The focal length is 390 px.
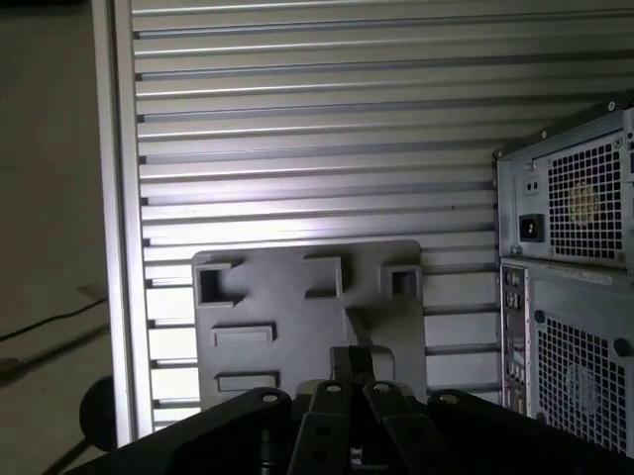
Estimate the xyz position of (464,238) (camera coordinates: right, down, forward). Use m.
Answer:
(0.140, -0.003, 0.374)

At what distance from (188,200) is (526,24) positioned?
36.2 centimetres

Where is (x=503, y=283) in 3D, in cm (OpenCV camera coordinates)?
(17.2, 3.9, 36.1)

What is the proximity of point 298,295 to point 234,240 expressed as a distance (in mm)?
81

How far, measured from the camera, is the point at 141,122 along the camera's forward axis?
0.376m

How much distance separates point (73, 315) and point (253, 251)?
109.4 centimetres

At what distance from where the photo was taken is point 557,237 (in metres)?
0.300

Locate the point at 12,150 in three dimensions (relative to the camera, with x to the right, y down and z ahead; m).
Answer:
(-0.932, -0.278, 1.182)

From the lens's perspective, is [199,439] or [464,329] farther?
[464,329]

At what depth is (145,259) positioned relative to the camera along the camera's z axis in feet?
1.237

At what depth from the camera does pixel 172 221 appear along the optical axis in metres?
0.376

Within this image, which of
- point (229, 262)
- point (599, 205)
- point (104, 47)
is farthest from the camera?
point (104, 47)

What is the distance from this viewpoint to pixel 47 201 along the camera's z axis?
1.185 m

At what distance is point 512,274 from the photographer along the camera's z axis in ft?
1.135

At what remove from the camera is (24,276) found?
119.4cm

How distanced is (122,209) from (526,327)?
0.383 metres

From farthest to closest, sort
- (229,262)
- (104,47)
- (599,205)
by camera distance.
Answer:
(104,47) → (229,262) → (599,205)

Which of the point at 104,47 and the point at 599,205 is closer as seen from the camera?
the point at 599,205

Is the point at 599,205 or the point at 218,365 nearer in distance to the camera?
the point at 599,205

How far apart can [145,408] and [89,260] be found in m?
0.972

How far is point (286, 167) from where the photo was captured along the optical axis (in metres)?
0.373

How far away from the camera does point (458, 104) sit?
14.56 inches

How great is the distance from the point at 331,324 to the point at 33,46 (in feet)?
4.463
